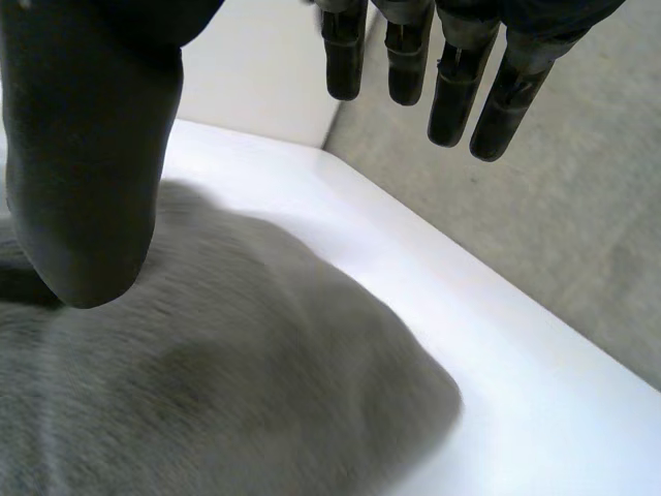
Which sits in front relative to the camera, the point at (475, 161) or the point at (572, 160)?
The point at (572, 160)
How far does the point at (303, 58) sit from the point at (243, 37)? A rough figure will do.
13 cm
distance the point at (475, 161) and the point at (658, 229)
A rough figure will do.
26 cm
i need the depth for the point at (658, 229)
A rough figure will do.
48 cm
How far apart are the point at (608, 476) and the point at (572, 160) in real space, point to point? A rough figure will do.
39 cm
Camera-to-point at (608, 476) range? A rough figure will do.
32 cm
